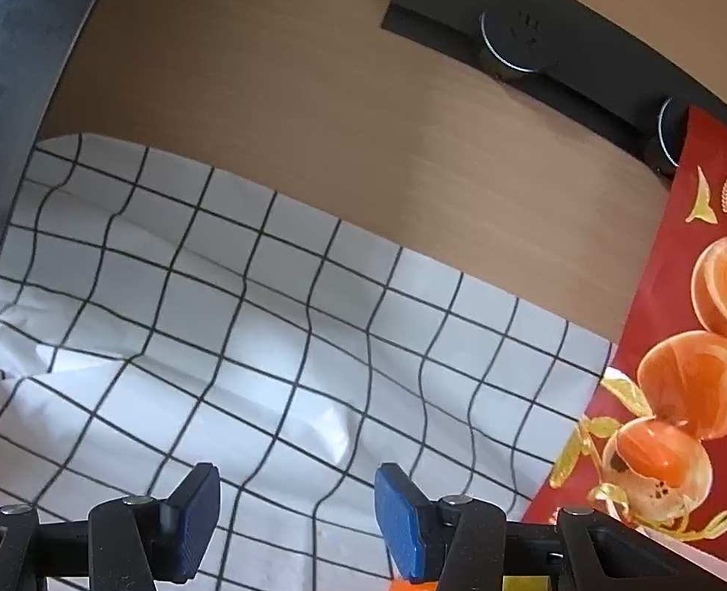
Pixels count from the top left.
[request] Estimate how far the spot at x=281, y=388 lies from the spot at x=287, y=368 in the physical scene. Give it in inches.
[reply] 0.5 inches
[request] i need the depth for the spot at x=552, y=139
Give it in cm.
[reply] 38.5 centimeters
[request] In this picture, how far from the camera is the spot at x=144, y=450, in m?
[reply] 0.278 meters
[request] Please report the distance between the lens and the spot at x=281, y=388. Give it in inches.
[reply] 12.7 inches
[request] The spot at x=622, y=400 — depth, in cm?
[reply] 35.4 centimeters
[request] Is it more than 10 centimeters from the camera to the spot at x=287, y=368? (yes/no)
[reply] yes
